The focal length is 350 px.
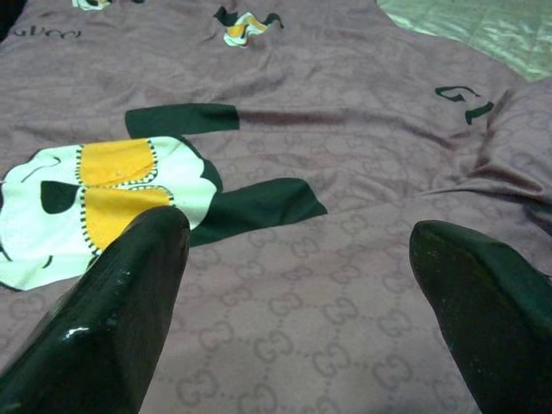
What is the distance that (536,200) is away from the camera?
0.220m

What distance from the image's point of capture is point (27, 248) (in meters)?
0.228

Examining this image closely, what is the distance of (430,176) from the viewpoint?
287 mm

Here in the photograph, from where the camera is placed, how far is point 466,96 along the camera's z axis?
37.8 cm

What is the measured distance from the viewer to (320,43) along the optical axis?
0.490 metres

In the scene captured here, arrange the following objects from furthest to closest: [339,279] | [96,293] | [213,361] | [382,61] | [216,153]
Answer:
[382,61] → [216,153] → [339,279] → [213,361] → [96,293]

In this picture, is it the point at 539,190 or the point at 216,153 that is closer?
the point at 539,190

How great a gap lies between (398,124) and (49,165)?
315mm

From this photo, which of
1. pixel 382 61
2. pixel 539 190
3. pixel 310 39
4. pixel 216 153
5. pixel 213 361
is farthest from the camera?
pixel 310 39

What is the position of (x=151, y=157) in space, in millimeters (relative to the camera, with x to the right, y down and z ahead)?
(-106, -41, 297)

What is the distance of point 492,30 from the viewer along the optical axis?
0.617 meters

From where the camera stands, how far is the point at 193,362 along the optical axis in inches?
5.68

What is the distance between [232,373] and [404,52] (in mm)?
452

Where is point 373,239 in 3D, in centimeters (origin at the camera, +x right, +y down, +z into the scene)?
(5.7, 2.0, 21.0)

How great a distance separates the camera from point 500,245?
0.240 feet

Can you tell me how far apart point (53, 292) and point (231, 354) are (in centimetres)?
11.6

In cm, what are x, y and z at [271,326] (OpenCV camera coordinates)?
(-0.3, 5.5, 16.1)

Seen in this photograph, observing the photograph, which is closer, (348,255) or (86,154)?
(348,255)

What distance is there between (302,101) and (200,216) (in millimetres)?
195

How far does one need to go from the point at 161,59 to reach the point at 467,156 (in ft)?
1.255

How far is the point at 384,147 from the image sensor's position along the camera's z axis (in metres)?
0.316

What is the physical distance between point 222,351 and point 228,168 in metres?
0.164

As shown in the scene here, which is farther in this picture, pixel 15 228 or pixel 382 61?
pixel 382 61
